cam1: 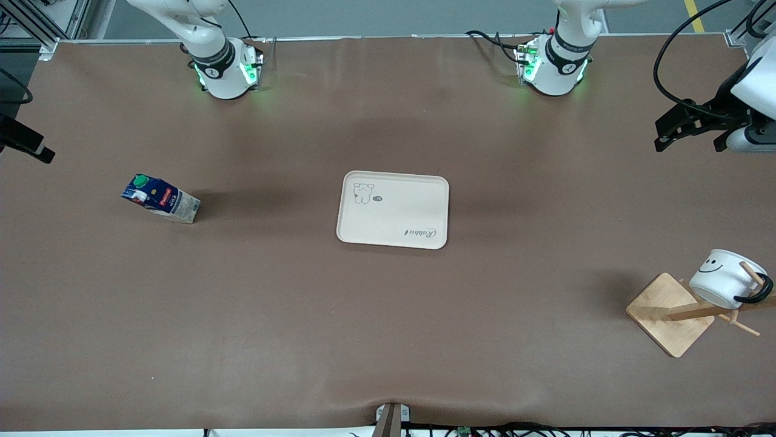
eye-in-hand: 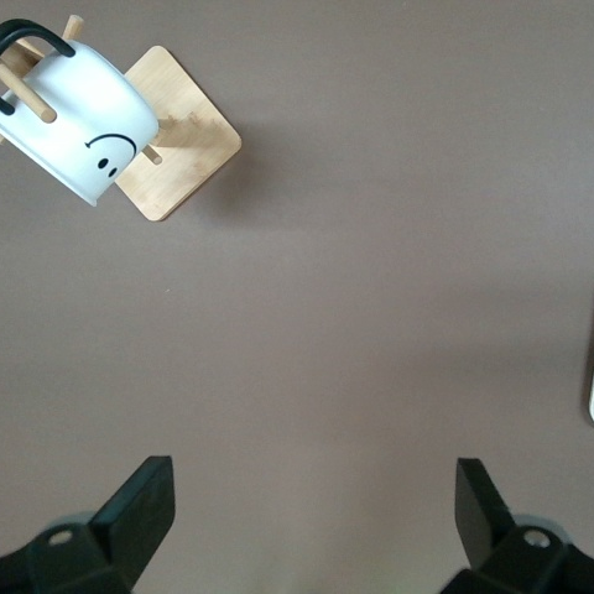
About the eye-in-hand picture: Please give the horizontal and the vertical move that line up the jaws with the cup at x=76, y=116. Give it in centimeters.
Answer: 17.7 centimeters left; 17.6 centimeters up
